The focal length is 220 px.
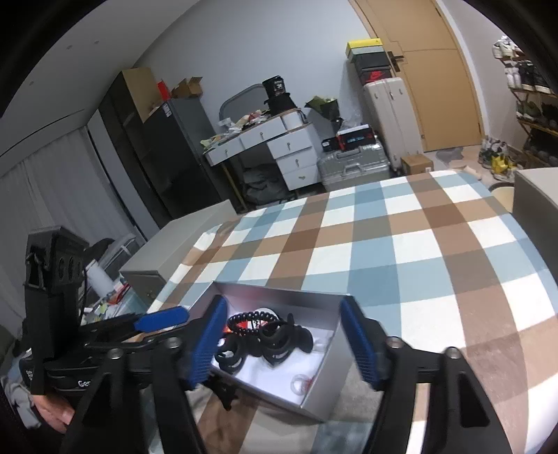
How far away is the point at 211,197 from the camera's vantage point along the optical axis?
80.09 inches

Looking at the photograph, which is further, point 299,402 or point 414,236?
point 414,236

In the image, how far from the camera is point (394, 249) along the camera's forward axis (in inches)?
10.67

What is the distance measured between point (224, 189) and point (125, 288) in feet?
4.812

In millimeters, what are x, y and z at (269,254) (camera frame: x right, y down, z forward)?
(-29, 22, 398)

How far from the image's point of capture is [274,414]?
0.152 metres

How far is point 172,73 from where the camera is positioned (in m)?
1.689

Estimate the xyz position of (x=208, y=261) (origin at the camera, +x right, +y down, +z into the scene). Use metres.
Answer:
(-0.181, 0.043, 0.484)

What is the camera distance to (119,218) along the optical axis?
264.5 centimetres

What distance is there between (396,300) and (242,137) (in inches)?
68.48

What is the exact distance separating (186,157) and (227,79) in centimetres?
93.7

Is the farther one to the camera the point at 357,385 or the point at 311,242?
the point at 311,242

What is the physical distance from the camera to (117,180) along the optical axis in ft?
7.565

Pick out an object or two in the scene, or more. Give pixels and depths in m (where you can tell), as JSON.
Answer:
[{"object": "black coil tie", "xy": [249, 321]}, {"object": "clear ring", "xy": [301, 382]}, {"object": "clips", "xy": [276, 344], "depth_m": 0.180}]

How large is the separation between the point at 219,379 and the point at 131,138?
2.836m

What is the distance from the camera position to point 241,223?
0.587m

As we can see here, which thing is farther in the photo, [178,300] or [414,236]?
[178,300]

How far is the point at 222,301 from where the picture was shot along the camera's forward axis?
0.106 metres
